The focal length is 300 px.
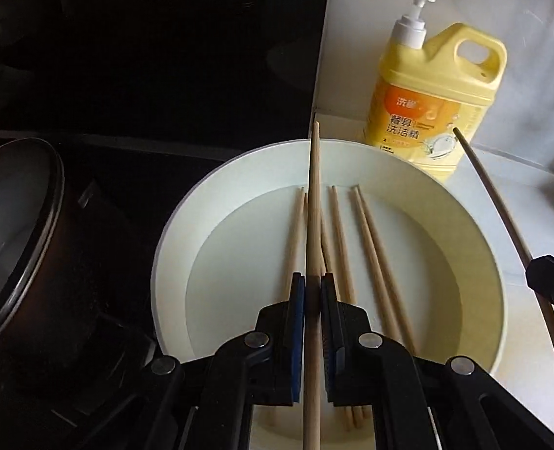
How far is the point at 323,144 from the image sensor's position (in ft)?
0.957

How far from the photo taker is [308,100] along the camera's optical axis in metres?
0.302

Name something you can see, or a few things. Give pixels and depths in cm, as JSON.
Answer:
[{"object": "yellow dish-soap jug", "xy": [434, 100], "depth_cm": 25.5}, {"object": "white bowl", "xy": [482, 251], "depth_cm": 22.8}]

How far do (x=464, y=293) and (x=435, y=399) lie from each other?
233 mm

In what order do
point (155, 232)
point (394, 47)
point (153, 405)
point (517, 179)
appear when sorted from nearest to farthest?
point (153, 405), point (394, 47), point (155, 232), point (517, 179)

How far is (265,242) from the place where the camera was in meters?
0.284

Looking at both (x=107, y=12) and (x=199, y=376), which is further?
(x=107, y=12)

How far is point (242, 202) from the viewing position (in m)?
0.306

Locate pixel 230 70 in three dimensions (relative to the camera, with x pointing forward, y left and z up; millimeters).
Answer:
(289, 54, 164)

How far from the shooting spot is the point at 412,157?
1.056ft

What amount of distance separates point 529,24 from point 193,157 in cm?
48.6

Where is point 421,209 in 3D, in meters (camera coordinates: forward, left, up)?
(0.291, -0.152, 0.015)

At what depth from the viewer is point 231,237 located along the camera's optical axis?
285mm

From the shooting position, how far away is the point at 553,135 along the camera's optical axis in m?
0.310

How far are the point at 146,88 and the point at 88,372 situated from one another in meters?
0.318

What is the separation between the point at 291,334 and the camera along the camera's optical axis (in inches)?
3.32

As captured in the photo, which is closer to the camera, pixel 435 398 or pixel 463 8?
pixel 435 398

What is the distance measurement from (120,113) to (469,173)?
1.738ft
